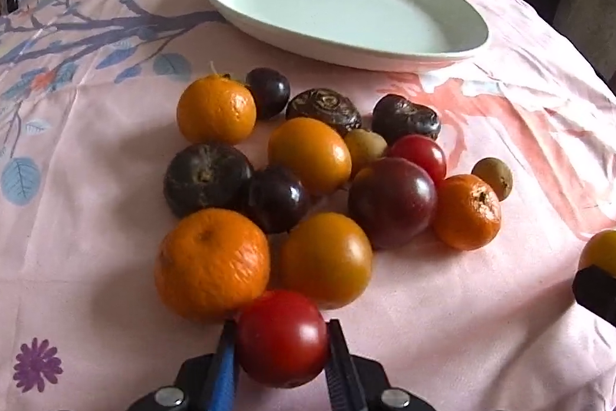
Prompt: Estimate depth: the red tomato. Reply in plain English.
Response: 102 millimetres.

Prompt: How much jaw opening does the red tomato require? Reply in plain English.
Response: That'd be about 28 millimetres.

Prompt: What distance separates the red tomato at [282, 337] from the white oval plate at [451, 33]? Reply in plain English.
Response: That's roughly 316 millimetres.

